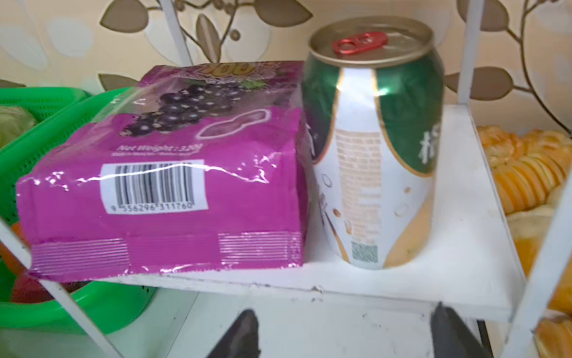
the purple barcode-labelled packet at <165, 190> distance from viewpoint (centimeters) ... 16.8
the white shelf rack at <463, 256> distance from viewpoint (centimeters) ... 17.8
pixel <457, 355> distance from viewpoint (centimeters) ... 7.3
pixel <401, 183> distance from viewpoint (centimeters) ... 13.8
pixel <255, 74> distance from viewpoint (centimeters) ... 24.6
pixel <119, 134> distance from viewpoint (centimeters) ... 19.1
